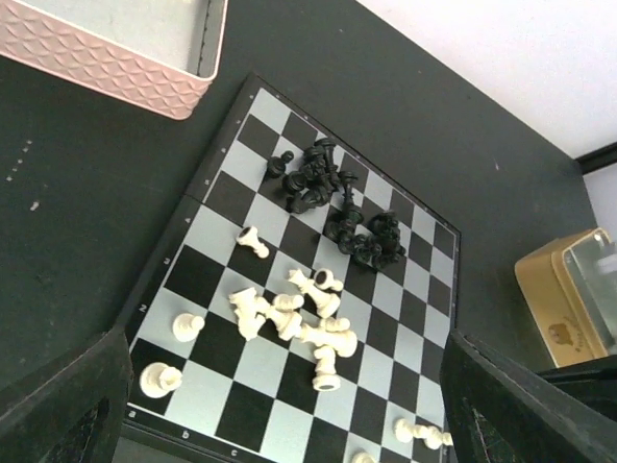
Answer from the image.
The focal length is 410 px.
The gripper's vertical error to the board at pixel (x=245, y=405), expressed in its own frame, is 13.7 centimetres down.
The Euclidean distance from the gripper fingertips to the cream-white pawn at pixel (x=159, y=379) is 13.4 centimetres.
Measured against the claw, the board lies left.
From the viewpoint of this photo, the board is 24.4 centimetres away.
